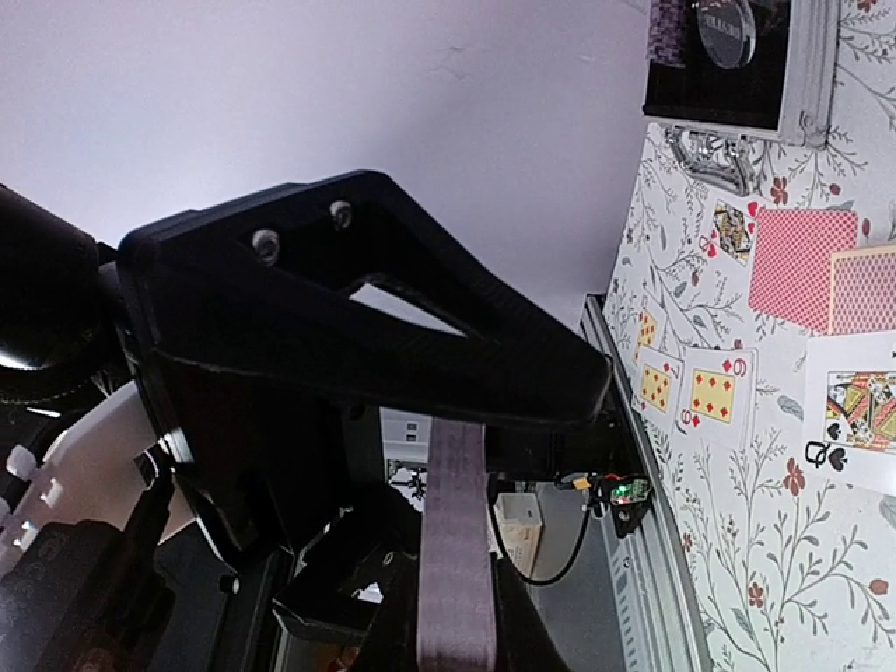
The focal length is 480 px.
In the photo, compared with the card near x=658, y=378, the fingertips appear lower.
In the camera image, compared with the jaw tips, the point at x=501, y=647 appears lower.
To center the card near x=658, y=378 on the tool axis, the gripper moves 18.3 centimeters right and 11.5 centimeters down.
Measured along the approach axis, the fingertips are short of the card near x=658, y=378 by 27.5 centimeters.
